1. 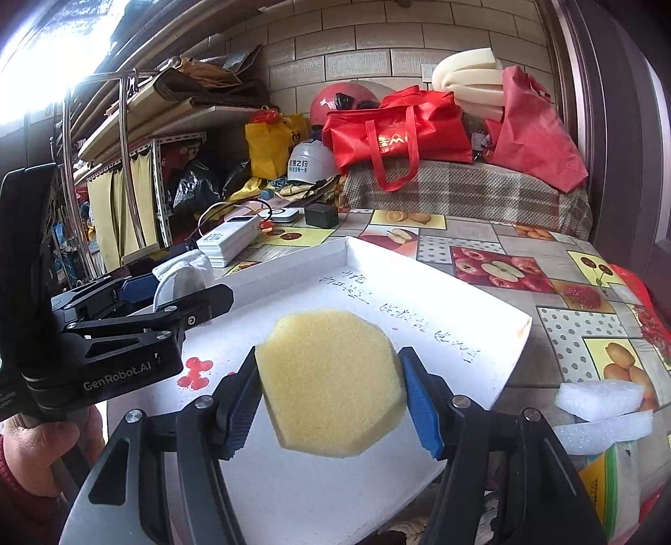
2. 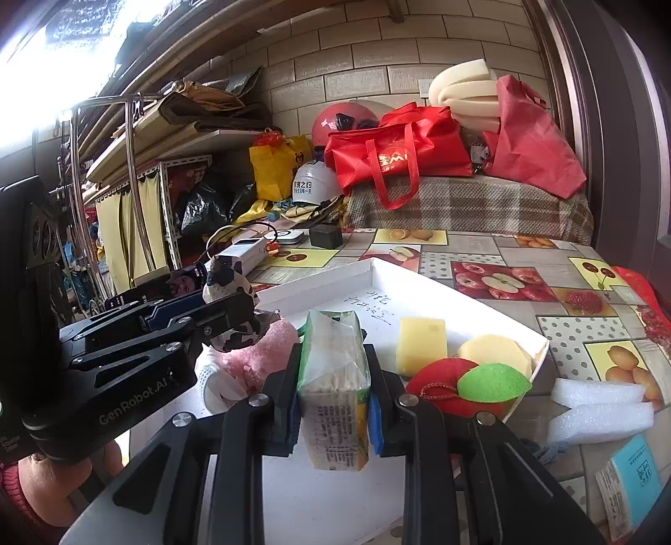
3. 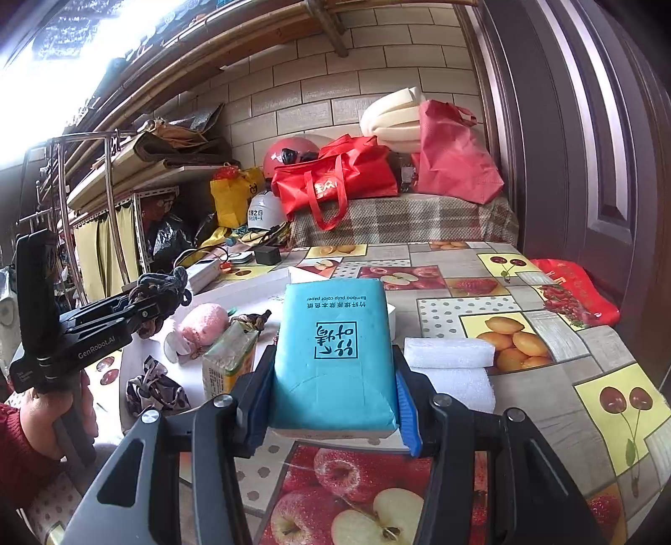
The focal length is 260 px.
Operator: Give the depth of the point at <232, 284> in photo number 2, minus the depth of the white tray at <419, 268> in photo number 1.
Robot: -4.2 inches.
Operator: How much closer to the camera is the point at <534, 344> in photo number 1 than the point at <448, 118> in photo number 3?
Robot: 17.0 inches.
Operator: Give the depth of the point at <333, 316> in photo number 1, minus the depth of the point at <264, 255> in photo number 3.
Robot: -21.1 inches.
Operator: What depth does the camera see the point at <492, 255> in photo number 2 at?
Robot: 16.3 inches.
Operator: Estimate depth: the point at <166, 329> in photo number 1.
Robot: 4.2 inches.
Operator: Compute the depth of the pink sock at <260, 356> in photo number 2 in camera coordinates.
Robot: 7.3 inches.
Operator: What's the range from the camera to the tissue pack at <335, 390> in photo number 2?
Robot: 3.2 inches.
